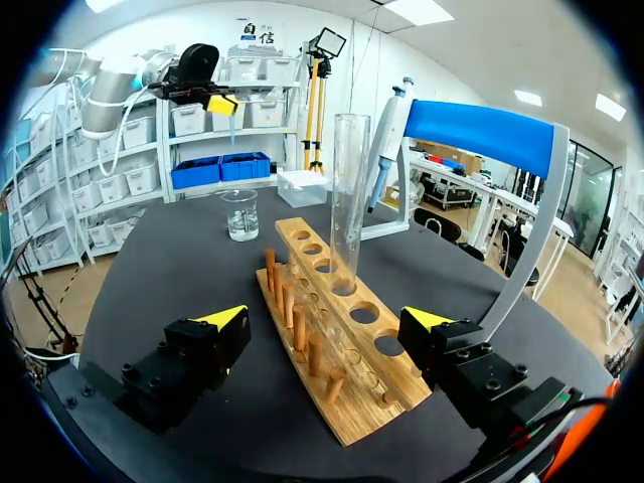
I need the width of the test tube located at column 349, row 192. 2.1 centimeters
Please report the distance between the lens and the test tube located at column 349, row 192. 12.1 centimeters
